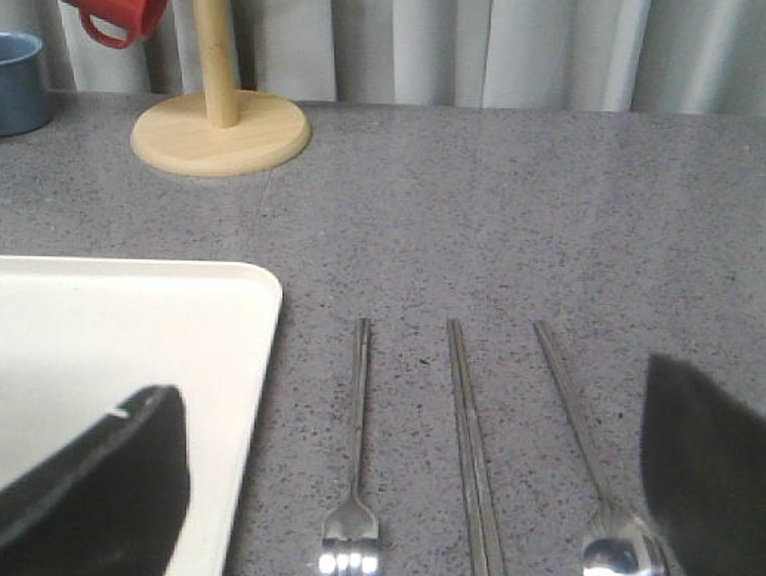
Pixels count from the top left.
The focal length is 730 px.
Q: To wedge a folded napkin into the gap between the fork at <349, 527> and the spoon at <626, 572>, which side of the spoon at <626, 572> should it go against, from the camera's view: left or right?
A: left
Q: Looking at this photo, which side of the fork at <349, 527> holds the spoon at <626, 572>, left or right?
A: right
